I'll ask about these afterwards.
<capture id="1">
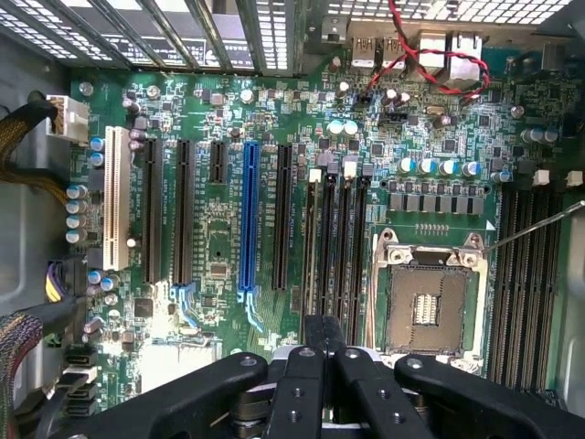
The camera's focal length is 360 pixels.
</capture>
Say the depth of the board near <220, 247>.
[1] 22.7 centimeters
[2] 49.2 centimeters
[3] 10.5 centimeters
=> 1
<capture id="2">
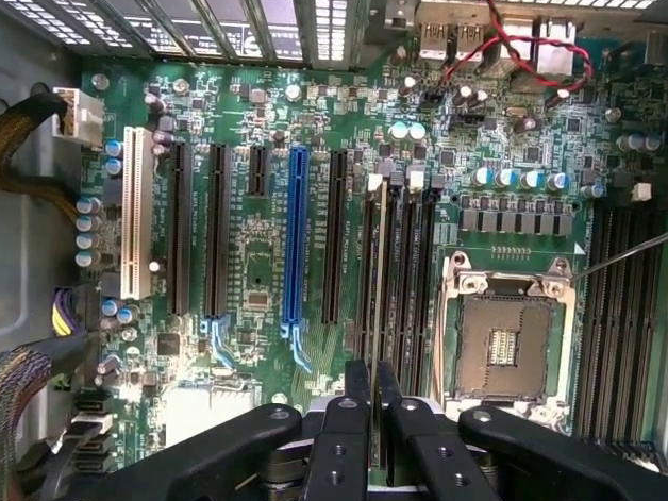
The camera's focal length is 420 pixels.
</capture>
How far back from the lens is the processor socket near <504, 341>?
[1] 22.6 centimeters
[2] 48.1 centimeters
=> 1
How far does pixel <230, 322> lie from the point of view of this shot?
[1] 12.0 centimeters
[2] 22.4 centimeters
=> 2
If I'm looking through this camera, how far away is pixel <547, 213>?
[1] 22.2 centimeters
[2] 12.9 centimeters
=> 1
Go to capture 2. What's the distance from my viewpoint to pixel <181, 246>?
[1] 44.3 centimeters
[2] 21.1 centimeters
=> 2
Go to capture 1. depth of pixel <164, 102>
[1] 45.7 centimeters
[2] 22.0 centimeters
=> 2
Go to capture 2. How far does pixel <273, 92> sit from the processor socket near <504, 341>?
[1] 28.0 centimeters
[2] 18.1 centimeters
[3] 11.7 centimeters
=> 2
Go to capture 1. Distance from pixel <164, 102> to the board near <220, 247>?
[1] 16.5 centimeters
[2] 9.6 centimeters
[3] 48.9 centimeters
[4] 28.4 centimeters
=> 2
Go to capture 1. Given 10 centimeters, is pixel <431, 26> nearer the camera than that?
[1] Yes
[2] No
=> 2
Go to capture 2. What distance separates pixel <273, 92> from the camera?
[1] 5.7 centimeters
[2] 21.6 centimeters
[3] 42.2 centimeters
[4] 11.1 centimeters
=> 2
